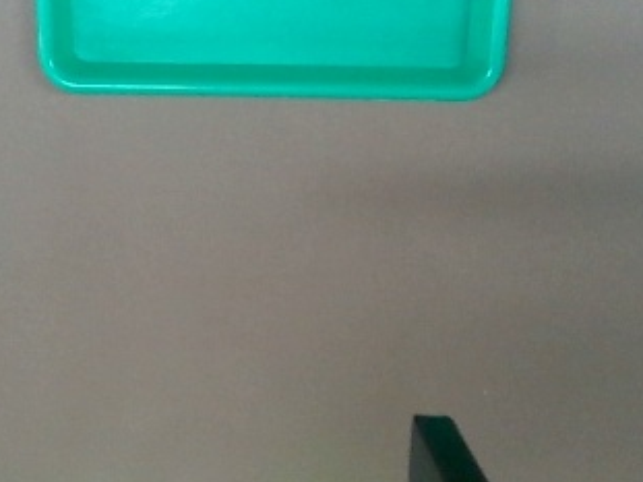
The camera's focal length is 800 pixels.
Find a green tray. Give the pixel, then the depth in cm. (280,79), 58.4 cm
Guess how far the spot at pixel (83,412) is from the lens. around 69.4 cm
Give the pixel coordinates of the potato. No potato in view, so I can't say.
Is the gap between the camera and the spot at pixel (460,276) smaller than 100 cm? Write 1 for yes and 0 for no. 1
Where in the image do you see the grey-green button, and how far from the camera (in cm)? I don't see a grey-green button.
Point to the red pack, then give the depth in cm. I can't spot any red pack.
